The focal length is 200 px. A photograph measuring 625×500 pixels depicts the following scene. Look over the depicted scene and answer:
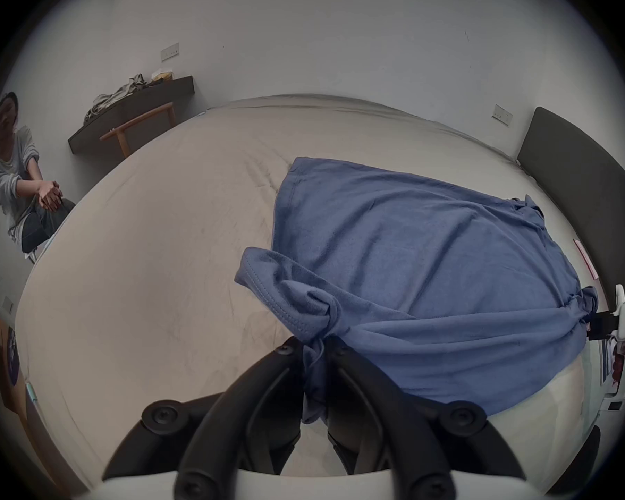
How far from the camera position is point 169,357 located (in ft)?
0.413

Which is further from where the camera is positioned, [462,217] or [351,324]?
[462,217]

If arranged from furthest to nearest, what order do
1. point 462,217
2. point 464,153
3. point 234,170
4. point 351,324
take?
point 464,153, point 234,170, point 462,217, point 351,324

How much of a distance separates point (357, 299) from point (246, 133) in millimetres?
511

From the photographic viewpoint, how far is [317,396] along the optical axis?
3.33 inches

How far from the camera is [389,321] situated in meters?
0.142

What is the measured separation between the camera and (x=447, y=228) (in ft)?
0.747

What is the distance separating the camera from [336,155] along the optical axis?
1.195 feet

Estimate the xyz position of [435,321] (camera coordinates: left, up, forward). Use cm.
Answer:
(-10.4, -6.0, 13.9)

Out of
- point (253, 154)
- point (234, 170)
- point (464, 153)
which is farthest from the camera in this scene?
point (464, 153)

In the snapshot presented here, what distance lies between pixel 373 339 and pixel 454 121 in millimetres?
1367

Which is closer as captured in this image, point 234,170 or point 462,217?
point 462,217

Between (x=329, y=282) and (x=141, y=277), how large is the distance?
0.708 feet

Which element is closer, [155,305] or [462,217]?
[155,305]

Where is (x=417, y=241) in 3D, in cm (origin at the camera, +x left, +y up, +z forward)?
(-12.5, 1.1, 21.5)

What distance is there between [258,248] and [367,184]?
21.3cm

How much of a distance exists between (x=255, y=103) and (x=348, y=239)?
954mm

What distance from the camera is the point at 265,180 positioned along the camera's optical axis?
292 millimetres

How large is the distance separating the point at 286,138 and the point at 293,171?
0.184m

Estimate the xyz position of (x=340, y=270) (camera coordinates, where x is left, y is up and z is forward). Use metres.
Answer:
(-0.027, -0.020, 0.186)

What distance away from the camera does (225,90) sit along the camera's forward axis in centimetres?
90.3

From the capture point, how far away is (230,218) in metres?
0.235

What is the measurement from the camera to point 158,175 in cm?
32.2
